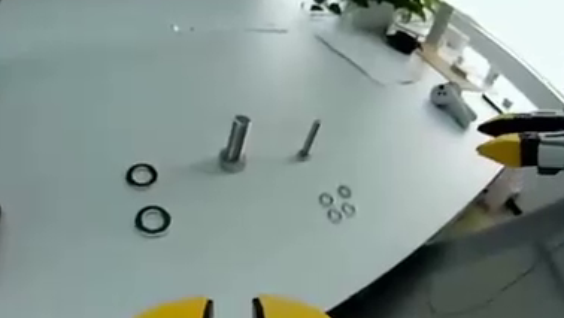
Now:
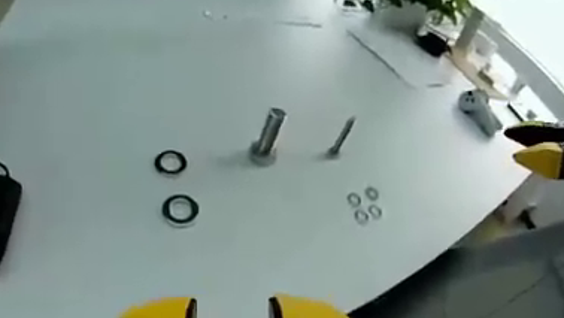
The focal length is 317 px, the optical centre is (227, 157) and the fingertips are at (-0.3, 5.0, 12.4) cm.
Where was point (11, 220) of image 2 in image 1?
out of view
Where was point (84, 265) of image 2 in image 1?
[64, 280]
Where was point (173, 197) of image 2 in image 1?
[145, 208]
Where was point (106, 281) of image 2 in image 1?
[86, 295]
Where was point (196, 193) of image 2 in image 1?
[167, 203]
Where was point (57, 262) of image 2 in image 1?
[38, 278]
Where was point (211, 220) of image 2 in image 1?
[183, 228]
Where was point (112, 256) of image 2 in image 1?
[90, 270]
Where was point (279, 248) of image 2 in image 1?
[253, 252]
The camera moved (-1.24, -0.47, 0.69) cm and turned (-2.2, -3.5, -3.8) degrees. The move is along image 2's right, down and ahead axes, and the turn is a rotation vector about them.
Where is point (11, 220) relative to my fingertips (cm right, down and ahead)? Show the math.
Same point in image 1: out of view, so can't triangulate
Depth: about 25.1 cm
Right of the camera: about -21.0 cm
Down from the camera: about 6.0 cm
From the fingertips = (right, down, depth) - fingertips = (-21.0, 6.0, 25.1) - (-0.3, 5.0, 12.4) = (-20.7, 1.0, 12.7) cm
Between the fingers? no
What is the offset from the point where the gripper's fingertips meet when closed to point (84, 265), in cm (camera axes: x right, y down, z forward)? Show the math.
Same point in image 1: (64, 280)
Lens distortion: too large to triangulate
Depth: about 24.9 cm
Right of the camera: about -12.7 cm
Down from the camera: about 9.5 cm
From the fingertips = (right, down, depth) - fingertips = (-12.7, 9.5, 24.9) - (-0.3, 5.0, 12.4) = (-12.4, 4.5, 12.5) cm
Between the fingers? no
